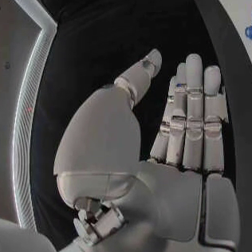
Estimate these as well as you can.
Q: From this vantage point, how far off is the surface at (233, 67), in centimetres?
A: Depth: 18.0 cm.
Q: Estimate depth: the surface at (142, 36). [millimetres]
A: Roughly 690 mm from the viewpoint.
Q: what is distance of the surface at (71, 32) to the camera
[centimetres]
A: It's 122.2 cm away.
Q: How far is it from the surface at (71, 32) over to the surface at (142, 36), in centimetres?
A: roughly 118.3 cm
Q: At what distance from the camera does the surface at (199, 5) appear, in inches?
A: 10.9 in.
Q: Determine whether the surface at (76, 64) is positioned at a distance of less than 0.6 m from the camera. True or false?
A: False
